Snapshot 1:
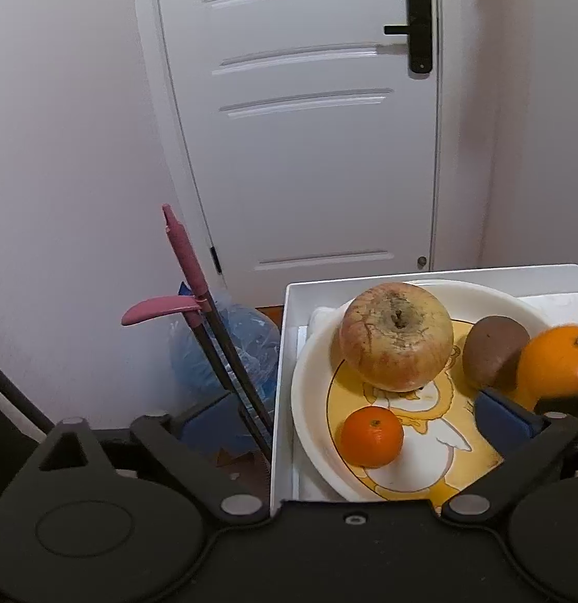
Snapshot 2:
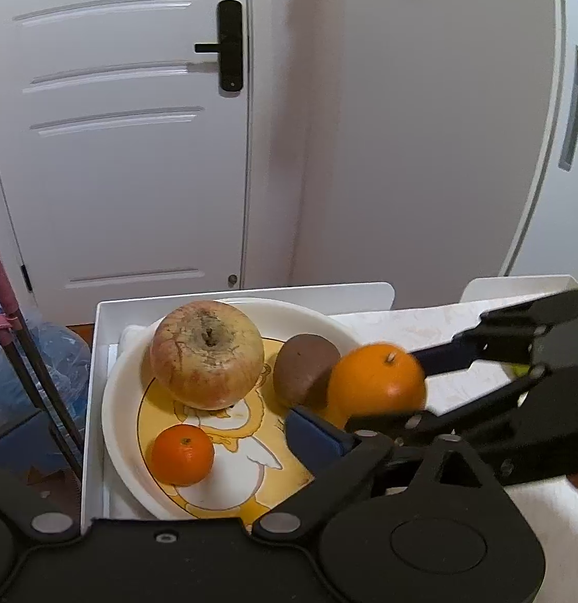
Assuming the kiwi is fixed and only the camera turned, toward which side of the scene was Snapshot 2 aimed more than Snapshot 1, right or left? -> right
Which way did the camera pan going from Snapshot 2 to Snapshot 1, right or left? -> left
